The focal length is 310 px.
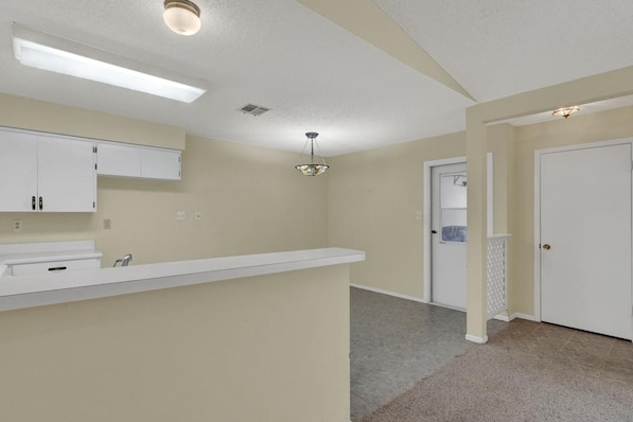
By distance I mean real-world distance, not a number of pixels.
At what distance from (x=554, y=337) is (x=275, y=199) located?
13.2 feet

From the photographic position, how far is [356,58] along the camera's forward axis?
7.21 feet

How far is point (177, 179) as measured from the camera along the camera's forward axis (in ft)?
12.7

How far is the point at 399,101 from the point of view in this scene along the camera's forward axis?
3.05 meters

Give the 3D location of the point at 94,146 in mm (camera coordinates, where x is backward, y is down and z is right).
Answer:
(-3262, -678, -2353)

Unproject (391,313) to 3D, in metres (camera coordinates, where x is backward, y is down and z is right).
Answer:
(-4.14, 1.36, 0.99)

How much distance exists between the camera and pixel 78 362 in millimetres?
1028

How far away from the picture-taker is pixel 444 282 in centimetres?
450

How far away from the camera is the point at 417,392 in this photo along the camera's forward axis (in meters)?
2.27

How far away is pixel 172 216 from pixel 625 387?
4.72 meters

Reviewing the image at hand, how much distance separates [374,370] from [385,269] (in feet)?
8.55

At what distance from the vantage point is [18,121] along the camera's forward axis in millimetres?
2825

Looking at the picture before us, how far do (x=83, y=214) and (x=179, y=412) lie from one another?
3094 mm

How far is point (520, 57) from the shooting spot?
2.40m

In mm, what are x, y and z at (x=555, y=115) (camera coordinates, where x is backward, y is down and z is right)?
(-3477, -1043, 2595)

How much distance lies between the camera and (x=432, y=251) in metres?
4.63

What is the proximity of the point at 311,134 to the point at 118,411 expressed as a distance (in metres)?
3.60

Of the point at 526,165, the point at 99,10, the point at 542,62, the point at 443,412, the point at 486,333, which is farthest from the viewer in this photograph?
the point at 526,165

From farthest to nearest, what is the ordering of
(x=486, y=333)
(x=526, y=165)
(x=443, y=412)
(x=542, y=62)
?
1. (x=526, y=165)
2. (x=486, y=333)
3. (x=542, y=62)
4. (x=443, y=412)

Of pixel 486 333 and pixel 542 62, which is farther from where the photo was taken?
pixel 486 333

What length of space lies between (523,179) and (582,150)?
633 millimetres

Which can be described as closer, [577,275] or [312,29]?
[312,29]
